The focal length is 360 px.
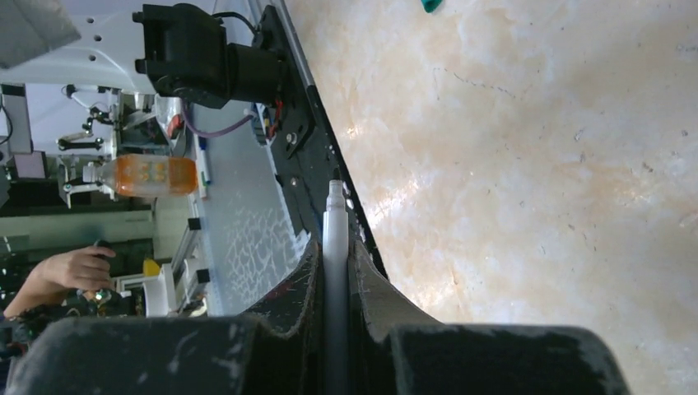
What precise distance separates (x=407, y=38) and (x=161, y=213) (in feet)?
19.72

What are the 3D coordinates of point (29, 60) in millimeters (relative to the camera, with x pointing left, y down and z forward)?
(269, -117, 296)

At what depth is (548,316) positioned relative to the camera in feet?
0.64

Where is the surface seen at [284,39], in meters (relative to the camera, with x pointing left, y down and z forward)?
(0.078, -0.192, 0.425)

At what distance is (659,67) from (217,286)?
697 mm

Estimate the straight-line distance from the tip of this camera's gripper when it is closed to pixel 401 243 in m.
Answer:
0.15

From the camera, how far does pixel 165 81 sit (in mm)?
332

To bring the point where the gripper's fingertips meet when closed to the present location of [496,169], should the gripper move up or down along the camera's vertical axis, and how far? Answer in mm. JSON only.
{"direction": "up", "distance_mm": 39}

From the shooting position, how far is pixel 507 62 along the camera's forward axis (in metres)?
0.21

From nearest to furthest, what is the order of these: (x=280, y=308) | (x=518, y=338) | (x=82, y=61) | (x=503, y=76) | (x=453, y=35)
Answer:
1. (x=518, y=338)
2. (x=280, y=308)
3. (x=503, y=76)
4. (x=453, y=35)
5. (x=82, y=61)

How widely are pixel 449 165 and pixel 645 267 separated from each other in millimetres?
121

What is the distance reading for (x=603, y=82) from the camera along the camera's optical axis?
169 millimetres

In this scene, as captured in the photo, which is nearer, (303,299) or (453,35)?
(303,299)

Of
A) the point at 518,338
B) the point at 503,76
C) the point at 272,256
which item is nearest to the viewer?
the point at 518,338

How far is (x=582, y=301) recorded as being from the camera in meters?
0.18

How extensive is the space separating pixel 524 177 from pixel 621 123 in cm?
5.2

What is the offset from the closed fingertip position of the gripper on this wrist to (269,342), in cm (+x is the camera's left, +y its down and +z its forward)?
(0.4, -0.6, -11.3)

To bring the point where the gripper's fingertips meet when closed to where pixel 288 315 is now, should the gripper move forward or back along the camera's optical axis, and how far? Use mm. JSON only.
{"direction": "back", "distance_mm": 75}

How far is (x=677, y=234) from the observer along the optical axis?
15.0 centimetres

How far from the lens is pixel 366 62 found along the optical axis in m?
0.31

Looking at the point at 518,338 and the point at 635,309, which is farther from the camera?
the point at 635,309

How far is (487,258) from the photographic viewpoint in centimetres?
22.4

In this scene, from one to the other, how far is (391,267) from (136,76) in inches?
11.64

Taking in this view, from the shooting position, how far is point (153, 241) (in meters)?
5.53

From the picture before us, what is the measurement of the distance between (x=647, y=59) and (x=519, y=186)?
81 mm

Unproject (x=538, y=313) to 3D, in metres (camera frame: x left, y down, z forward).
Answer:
(-0.107, 0.064, 0.199)

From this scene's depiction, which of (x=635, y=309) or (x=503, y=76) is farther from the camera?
(x=503, y=76)
